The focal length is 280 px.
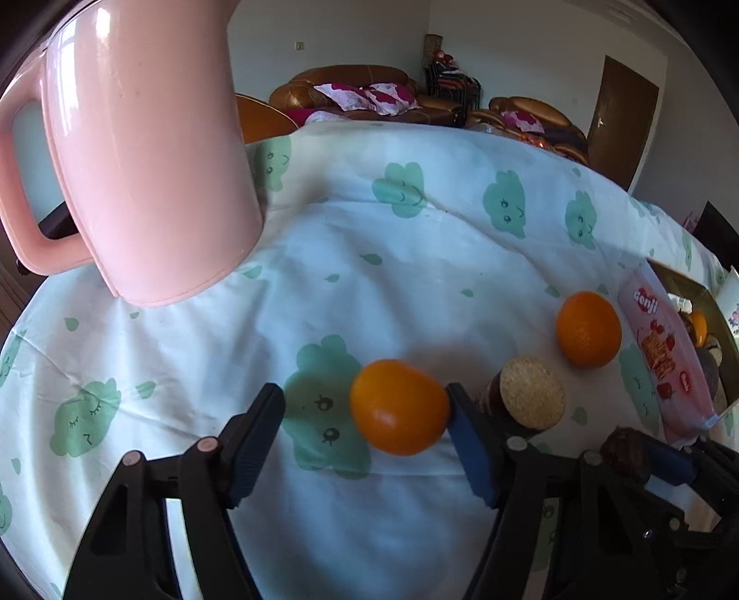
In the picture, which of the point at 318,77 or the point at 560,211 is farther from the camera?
the point at 318,77

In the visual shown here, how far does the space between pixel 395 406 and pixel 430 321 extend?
0.217ft

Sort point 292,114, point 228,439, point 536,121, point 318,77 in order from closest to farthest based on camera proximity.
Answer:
1. point 228,439
2. point 292,114
3. point 318,77
4. point 536,121

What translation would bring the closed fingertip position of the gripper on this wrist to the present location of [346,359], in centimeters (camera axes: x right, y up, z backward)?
(-0.7, 1.4, -0.1)

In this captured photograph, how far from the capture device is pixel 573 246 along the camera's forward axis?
204mm

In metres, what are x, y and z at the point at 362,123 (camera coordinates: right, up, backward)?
(0.001, 0.174, -0.213)

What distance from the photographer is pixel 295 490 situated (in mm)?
94

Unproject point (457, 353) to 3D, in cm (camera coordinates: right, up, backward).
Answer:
(4.8, -1.9, -13.6)

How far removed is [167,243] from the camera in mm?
133

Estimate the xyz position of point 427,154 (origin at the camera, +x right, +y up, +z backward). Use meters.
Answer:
(0.055, 0.135, -0.205)

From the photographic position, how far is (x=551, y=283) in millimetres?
172

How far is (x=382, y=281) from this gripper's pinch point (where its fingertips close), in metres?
0.065

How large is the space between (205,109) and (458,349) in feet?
0.617

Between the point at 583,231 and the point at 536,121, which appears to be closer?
the point at 583,231

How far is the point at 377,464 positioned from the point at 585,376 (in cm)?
13.3

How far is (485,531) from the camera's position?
83 millimetres

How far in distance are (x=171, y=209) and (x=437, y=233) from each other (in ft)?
0.564

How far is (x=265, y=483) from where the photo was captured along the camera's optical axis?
0.094 metres

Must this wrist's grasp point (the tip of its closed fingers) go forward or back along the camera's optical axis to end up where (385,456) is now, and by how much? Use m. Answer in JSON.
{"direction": "back", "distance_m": 0.025}

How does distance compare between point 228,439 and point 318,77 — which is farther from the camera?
point 318,77

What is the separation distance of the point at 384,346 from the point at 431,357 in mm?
24

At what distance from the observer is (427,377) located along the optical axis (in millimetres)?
102

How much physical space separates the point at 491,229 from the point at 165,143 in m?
0.236

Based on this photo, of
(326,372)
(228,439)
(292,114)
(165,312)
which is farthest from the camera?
(292,114)

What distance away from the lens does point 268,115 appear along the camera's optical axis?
2.599ft

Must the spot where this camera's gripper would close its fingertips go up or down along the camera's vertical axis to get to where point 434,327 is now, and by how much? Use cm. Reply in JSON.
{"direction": "up", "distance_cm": 2.9}

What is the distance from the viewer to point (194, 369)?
0.125 metres
